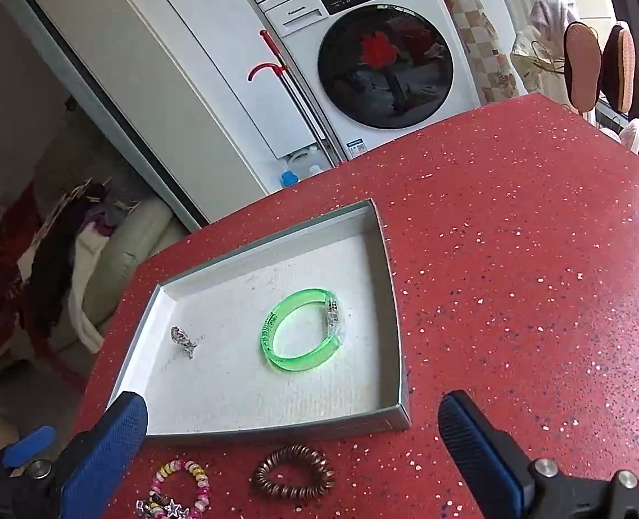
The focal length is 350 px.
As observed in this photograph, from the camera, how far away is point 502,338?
209 millimetres

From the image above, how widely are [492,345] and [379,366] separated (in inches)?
3.24

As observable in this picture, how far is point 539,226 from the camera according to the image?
0.26 meters

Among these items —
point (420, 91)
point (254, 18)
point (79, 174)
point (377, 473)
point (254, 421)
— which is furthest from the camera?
point (79, 174)

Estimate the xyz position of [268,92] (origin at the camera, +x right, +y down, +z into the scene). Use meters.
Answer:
(-0.180, -0.647, 1.210)

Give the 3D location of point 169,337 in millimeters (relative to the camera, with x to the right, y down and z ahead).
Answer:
(-179, 92, 378)

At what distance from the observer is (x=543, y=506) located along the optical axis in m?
0.05

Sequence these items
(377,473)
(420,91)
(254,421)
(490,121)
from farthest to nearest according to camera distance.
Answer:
1. (420,91)
2. (490,121)
3. (254,421)
4. (377,473)

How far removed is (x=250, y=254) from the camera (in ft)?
1.24

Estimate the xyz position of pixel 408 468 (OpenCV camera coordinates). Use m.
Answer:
(0.056, 0.123, 0.175)

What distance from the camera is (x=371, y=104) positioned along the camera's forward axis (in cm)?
120.0

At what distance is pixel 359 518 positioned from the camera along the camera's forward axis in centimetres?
16.3

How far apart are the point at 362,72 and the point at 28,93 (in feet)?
6.92

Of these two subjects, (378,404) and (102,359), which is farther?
(102,359)

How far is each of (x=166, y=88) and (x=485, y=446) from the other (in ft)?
3.69

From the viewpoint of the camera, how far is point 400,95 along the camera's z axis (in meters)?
1.17

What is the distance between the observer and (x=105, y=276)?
3.114 feet

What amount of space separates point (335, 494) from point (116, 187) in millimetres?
1433

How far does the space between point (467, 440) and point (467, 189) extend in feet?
0.99

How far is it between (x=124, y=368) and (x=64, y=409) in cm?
171.5

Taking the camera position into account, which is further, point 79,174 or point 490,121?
point 79,174

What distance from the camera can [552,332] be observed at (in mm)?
192

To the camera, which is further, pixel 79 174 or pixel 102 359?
pixel 79 174
